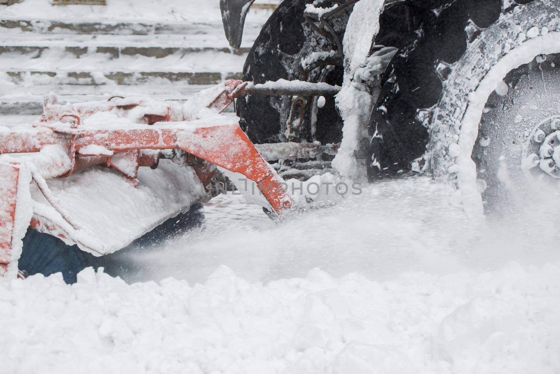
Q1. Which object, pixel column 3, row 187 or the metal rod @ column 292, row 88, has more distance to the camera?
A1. The metal rod @ column 292, row 88

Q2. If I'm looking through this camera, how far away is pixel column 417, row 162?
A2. 3.06 m

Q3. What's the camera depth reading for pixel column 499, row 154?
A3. 3.00 m

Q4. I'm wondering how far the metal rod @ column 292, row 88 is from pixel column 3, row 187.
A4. 1.61 m

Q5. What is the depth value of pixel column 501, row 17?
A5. 2.90 m

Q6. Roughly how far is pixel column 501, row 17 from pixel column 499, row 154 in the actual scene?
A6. 0.56 m

